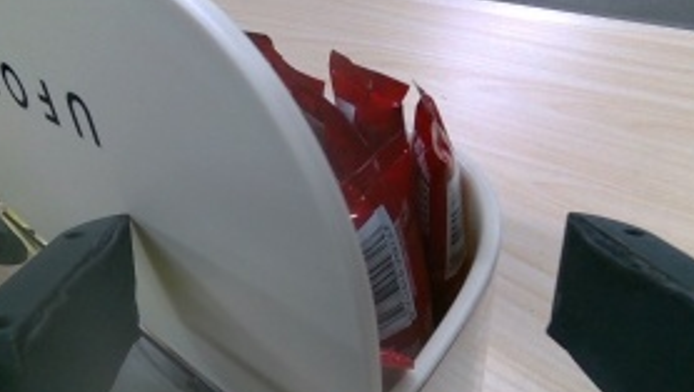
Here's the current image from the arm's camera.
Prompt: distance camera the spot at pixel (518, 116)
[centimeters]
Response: Its depth is about 35.4 centimeters.

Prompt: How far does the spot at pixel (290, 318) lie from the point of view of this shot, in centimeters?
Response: 8.4 centimeters, roughly.

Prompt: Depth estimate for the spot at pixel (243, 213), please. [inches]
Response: I'd estimate 3.0 inches.

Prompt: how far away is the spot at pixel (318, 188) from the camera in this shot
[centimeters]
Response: 6.5 centimeters from the camera.

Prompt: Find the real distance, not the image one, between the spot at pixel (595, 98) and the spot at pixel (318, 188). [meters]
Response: 0.333 meters or so.

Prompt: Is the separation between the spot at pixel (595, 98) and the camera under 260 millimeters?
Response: No

